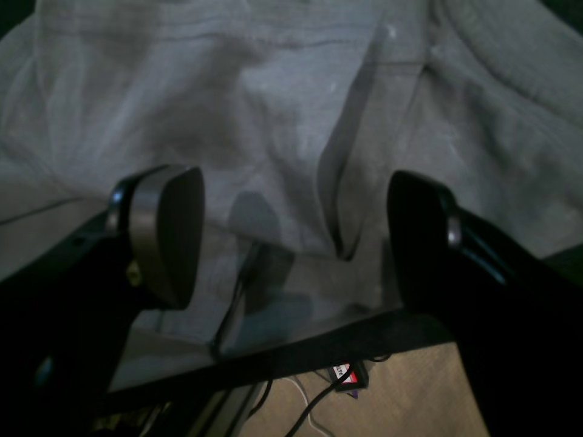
the point at (x=537, y=111) distance to camera (mm): 131
the point at (x=405, y=414) depth estimate (mm): 939
the T-shirt seen at (x=267, y=90) depth (from camera) (mm): 150
the point at (x=234, y=101) z-depth (mm): 158
depth of the point at (x=37, y=80) (mm): 175
